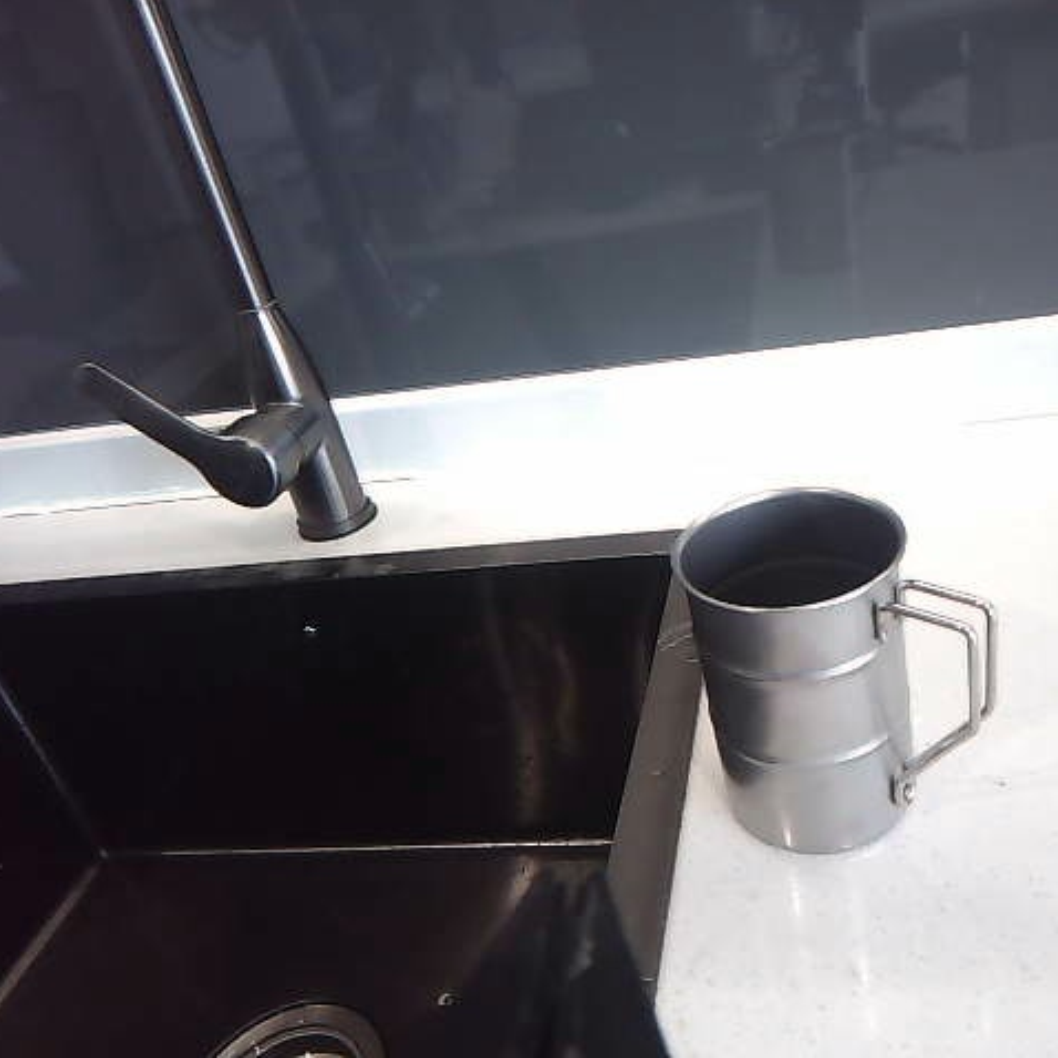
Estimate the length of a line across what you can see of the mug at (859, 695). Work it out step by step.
Real size ≈ 11.8 cm
Edge pixels: (809, 491), (891, 826)
Apparent size = √((891 - 809)² + (826 - 491)²) = 345 px
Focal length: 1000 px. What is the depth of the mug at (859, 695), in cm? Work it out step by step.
Distance from the camera = focal length × real size / apparent size = 1000 × 11.8 / 345 = 34.2 cm
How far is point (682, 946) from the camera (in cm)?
32.5
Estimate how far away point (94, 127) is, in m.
0.598
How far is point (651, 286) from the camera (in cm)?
61.4
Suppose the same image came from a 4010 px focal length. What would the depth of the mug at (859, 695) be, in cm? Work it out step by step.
Distance from the camera = focal length × real size / apparent size = 4010 × 11.8 / 345 = 137.2 cm
